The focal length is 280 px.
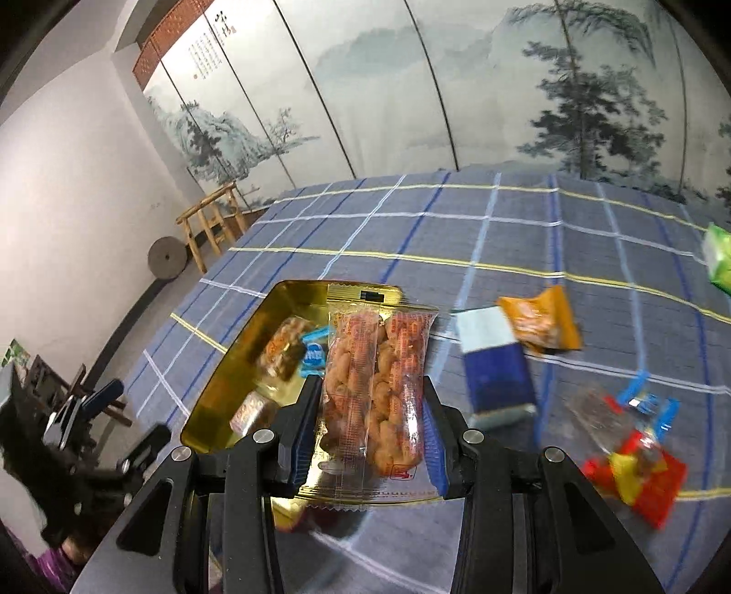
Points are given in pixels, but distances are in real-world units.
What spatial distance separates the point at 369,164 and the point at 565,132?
0.838m

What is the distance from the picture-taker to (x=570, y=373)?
19.6 centimetres

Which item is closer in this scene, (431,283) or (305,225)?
(431,283)

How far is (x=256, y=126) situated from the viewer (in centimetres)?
124.0

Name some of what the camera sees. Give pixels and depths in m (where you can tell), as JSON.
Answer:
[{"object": "open gold tin", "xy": [219, 389], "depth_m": 0.279}, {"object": "green bag", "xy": [720, 256]}, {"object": "orange packet", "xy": [539, 320], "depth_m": 0.203}]

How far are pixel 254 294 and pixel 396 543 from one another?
409mm

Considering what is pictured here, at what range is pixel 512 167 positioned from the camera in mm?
840

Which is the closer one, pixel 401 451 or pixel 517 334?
pixel 401 451

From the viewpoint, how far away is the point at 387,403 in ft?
0.348

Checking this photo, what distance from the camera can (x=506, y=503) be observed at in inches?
1.92

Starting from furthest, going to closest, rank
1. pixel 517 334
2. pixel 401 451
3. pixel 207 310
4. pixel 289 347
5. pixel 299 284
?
pixel 207 310 > pixel 299 284 > pixel 289 347 > pixel 517 334 > pixel 401 451

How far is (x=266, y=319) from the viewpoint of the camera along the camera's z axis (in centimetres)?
33.3

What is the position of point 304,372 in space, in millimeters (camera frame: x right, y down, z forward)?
(-65, 66, 289)

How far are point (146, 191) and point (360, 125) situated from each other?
8.465 feet

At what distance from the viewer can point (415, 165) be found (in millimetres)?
1051

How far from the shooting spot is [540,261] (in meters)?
0.289

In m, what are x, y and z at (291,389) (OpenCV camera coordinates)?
(-0.081, 0.086, 0.289)

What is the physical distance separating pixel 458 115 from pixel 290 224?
0.735 m
